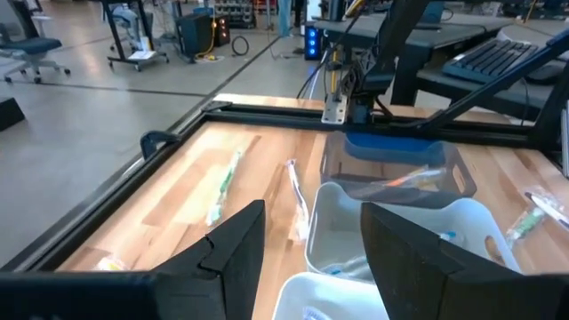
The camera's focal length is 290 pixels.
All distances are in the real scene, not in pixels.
> dist the spot at pixel 203,207 to the spot at pixel 403,101? No need to be exact. Tell me briefly.
It's about 28 inches.
> dist the spot at pixel 310,204 to the spot at pixel 527,68? No need to be exact. Tell me briefly.
It's about 18 inches.
> dist the spot at pixel 318,292 to the spot at pixel 172,89? No need to be exact. Tell me briefly.
It's about 136 inches.
> Of the spot at pixel 318,292 and the spot at pixel 203,207, which sits deeper in the scene? Tell me briefly.
Probably the spot at pixel 203,207.
